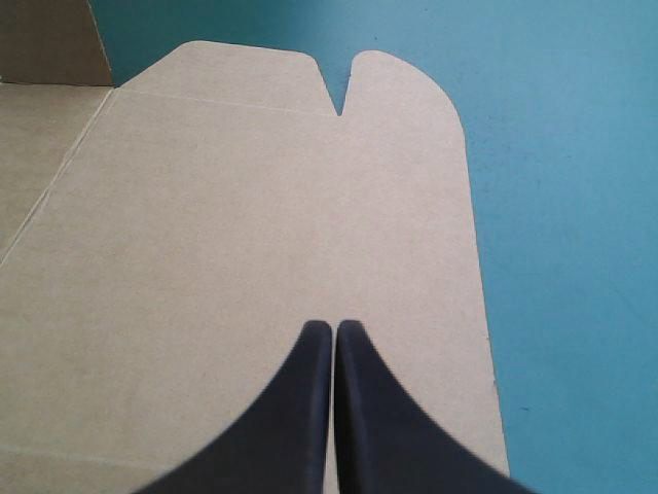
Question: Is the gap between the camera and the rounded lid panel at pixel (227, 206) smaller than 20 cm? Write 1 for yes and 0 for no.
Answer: 0

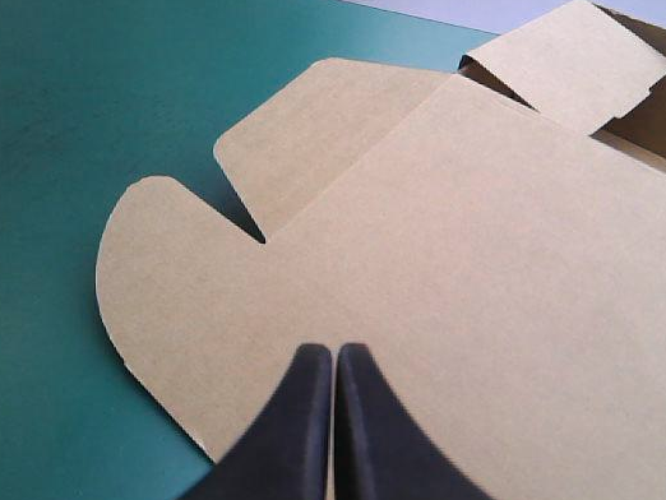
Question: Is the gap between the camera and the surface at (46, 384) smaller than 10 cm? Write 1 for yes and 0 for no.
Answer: 0

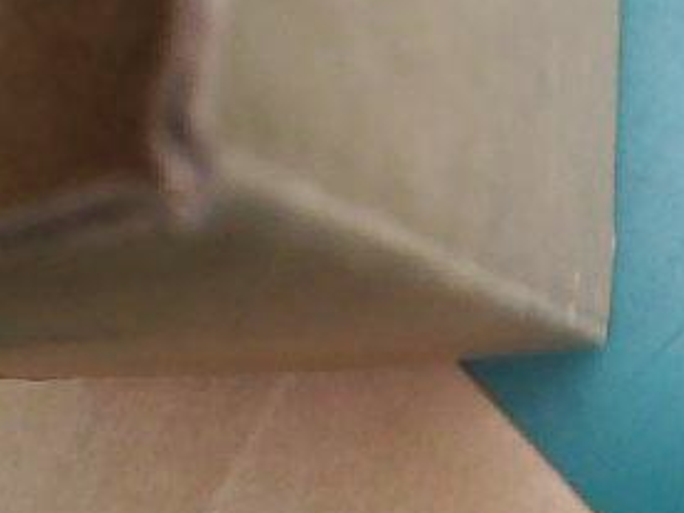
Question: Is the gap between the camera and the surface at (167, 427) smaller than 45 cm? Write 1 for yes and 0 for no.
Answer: 1

